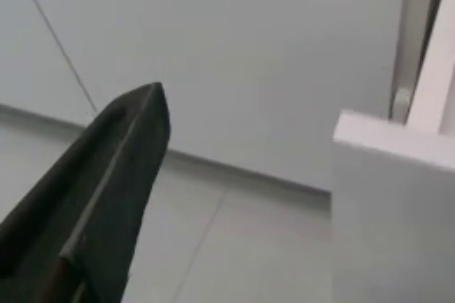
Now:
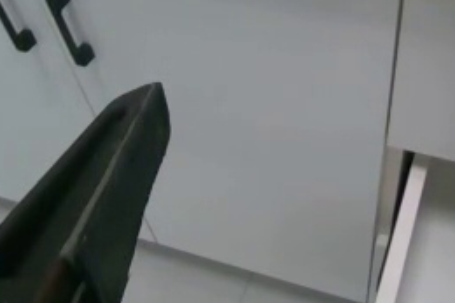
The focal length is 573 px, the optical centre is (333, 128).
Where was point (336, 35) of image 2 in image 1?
out of view
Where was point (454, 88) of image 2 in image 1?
out of view
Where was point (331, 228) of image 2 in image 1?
[333, 77]
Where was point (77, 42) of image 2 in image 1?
out of view
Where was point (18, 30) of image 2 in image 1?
out of view
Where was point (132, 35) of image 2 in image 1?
out of view
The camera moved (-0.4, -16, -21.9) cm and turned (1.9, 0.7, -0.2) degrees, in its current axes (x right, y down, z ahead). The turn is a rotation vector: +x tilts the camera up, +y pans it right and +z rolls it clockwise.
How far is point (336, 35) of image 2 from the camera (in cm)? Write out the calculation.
Match in image 1: out of view, so can't triangulate
Estimated depth: about 49.0 cm
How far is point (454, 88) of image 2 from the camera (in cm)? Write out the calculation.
Match in image 1: out of view, so can't triangulate
Estimated depth: about 49.8 cm
